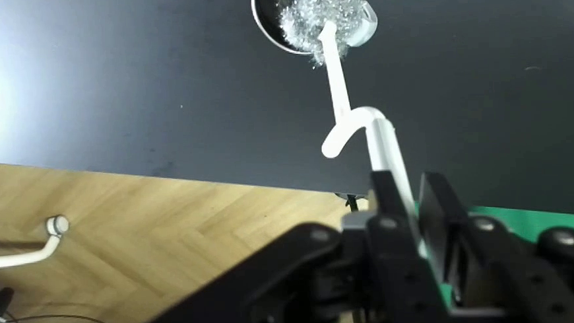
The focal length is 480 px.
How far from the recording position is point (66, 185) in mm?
1643

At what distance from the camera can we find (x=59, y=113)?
0.696 m

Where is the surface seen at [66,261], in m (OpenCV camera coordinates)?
(-0.803, 0.367, 1.851)

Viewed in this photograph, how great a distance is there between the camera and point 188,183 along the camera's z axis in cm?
164.3

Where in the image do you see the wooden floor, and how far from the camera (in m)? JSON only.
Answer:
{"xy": [161, 220], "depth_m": 1.738}

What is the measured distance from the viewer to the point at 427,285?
0.094 metres

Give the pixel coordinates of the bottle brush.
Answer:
[336,72]

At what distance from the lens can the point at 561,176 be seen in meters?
0.785

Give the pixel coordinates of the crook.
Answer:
[359, 116]

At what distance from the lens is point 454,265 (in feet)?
0.437

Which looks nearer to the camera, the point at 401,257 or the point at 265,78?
the point at 401,257

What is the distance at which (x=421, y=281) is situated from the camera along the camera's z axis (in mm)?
95

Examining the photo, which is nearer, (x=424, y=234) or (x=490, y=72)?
(x=424, y=234)

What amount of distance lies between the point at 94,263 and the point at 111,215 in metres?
0.262

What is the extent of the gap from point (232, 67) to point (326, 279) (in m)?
0.568

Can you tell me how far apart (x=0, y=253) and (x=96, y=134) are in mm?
1379

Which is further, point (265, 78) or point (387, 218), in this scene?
point (265, 78)

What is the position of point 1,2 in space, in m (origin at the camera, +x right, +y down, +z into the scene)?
(-0.342, -0.192, 0.606)

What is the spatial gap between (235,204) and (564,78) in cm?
120.5

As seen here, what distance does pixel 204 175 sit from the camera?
76.7 cm
